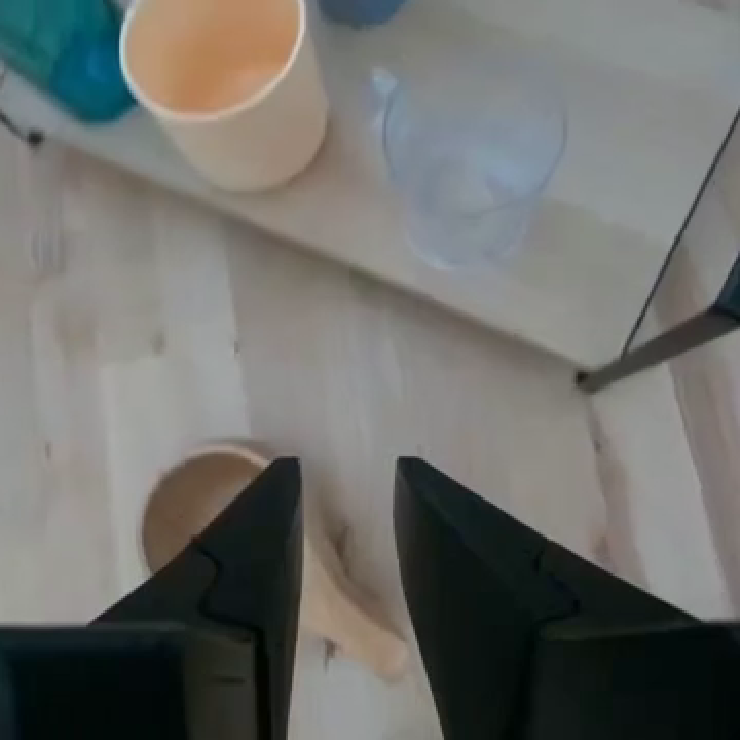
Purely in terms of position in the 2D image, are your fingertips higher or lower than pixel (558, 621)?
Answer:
higher
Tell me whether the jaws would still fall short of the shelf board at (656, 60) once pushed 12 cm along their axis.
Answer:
yes
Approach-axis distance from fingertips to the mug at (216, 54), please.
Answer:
27.5 cm
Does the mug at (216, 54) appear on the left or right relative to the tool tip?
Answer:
left
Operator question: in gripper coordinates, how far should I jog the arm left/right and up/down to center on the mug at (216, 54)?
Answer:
left by 4.8 cm, then up by 9.4 cm
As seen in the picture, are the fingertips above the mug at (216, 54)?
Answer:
no
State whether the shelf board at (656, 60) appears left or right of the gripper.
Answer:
right
